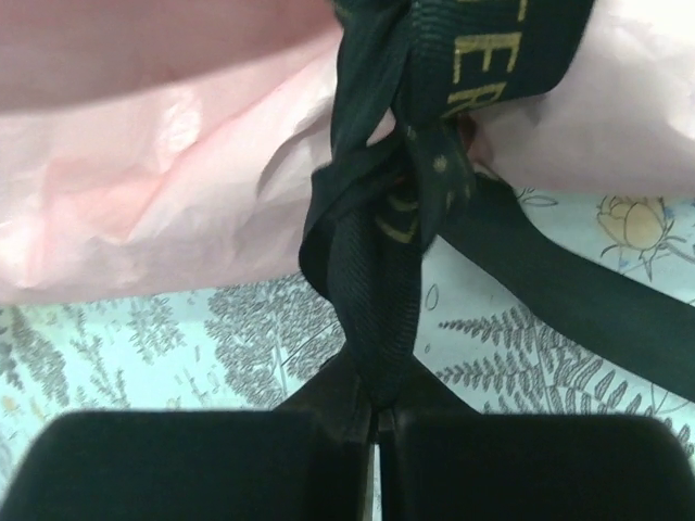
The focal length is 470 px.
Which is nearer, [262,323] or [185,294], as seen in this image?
[262,323]

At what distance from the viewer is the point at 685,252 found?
0.119 meters

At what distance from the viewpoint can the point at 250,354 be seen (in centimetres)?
22.2

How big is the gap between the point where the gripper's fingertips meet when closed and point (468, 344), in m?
0.035

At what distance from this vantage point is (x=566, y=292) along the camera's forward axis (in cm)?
13.6

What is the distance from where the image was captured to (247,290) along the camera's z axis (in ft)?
0.693

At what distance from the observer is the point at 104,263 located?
6.21 inches

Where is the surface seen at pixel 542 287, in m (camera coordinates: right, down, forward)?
(0.060, 0.008, 0.140)

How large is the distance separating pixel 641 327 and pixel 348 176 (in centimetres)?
9.9

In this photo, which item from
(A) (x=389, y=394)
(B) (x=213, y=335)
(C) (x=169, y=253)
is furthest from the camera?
(B) (x=213, y=335)

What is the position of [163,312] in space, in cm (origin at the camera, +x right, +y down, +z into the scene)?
(-9.4, 2.7, 24.8)

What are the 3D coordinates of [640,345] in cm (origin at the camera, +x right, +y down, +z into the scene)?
(8.6, 2.5, 12.9)

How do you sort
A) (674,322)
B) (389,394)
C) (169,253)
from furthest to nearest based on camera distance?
(169,253)
(674,322)
(389,394)

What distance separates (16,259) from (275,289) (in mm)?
92

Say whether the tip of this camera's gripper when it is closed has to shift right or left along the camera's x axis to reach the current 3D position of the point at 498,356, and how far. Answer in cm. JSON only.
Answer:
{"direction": "right", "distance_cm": 4.1}

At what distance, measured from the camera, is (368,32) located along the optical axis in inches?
3.31

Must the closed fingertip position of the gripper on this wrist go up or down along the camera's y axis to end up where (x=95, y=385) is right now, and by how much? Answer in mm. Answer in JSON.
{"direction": "down", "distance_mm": 59}

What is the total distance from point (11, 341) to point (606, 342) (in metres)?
0.383

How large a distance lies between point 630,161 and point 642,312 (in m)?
0.050

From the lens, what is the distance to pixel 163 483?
0.104ft

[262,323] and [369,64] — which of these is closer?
[369,64]

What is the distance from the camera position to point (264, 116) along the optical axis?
0.121 metres

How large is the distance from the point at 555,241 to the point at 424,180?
67 mm

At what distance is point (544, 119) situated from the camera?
0.106 metres

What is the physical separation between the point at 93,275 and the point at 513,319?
141 millimetres

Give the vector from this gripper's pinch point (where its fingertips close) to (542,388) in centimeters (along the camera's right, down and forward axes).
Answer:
(5.5, 2.2, 0.2)

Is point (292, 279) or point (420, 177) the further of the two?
point (292, 279)
